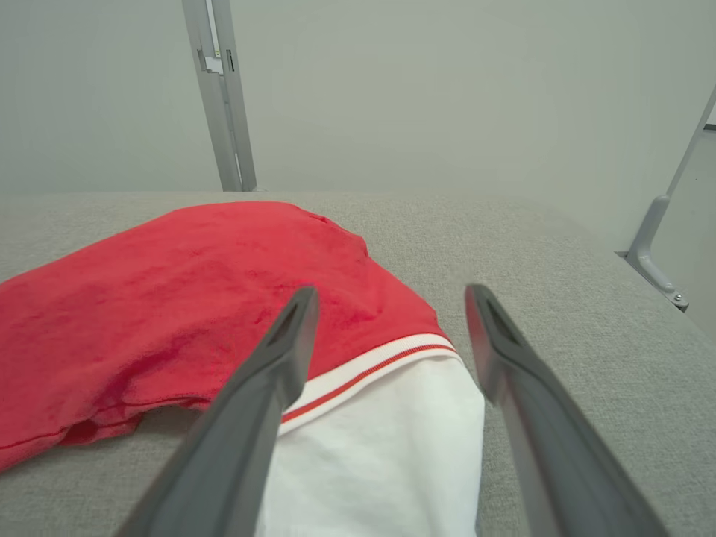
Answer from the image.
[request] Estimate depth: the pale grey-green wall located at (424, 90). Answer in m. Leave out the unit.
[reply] 0.705
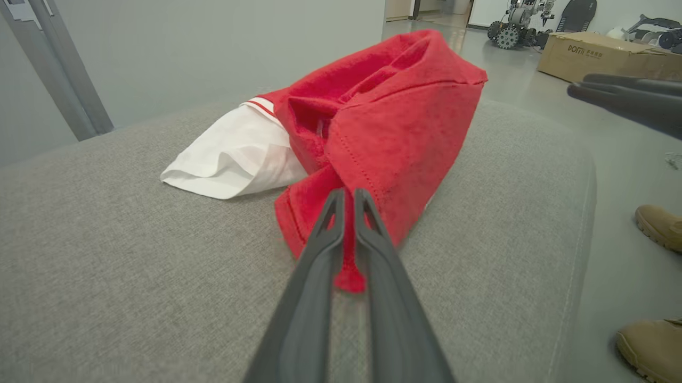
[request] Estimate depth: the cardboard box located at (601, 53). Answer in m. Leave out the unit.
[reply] 1.561
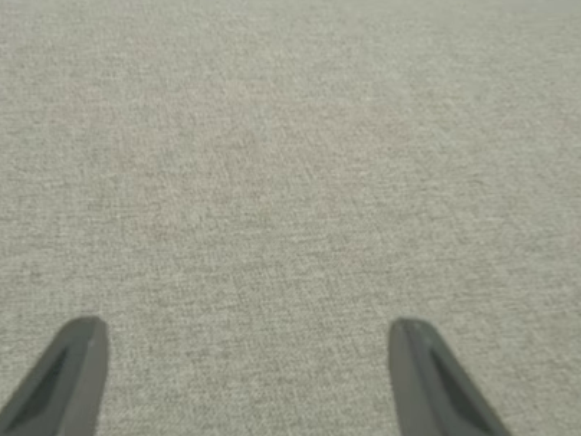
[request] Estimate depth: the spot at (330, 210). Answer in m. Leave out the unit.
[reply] 0.228
